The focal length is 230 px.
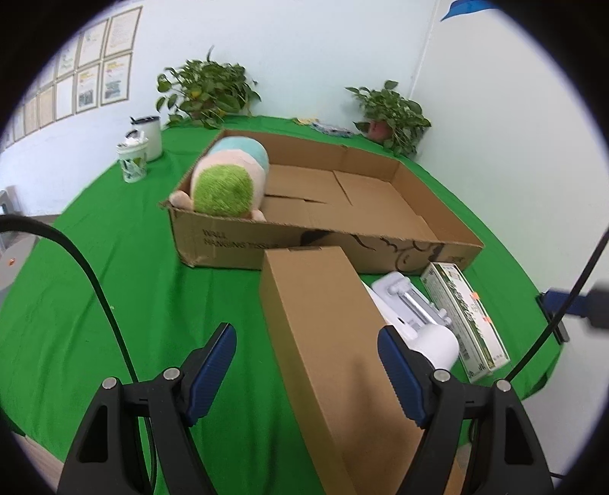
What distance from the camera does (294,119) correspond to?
3.617 feet

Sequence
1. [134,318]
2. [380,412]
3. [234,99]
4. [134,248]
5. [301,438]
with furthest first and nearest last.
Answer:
[234,99], [134,248], [134,318], [301,438], [380,412]

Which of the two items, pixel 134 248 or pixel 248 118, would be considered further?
pixel 248 118

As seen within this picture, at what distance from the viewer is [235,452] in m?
0.128

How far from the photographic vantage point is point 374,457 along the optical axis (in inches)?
3.82

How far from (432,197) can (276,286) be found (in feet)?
1.419

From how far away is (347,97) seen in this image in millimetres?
1074

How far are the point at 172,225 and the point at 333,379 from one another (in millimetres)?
202

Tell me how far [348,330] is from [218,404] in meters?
0.121

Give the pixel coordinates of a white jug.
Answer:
[149, 133]

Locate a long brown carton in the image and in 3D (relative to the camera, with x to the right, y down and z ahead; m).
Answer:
(327, 324), at (0.015, 0.045, 0.166)

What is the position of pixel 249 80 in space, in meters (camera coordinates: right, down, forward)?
(-0.305, -0.972, 0.935)

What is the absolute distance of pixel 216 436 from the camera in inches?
5.25

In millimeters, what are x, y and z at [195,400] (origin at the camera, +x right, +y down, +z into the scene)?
(-37, 46, 61)

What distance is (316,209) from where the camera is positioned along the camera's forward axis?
39.8 centimetres

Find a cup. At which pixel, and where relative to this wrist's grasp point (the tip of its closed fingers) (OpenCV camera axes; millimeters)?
[131,160], offset (-347, -237, 202)

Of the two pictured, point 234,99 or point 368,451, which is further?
point 234,99

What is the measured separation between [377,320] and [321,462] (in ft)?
0.399

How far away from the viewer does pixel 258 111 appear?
107.4 centimetres

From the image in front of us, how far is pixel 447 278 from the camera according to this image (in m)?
0.287

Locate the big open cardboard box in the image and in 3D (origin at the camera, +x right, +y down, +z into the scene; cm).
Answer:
(381, 244), at (8.7, -2.1, 26.2)
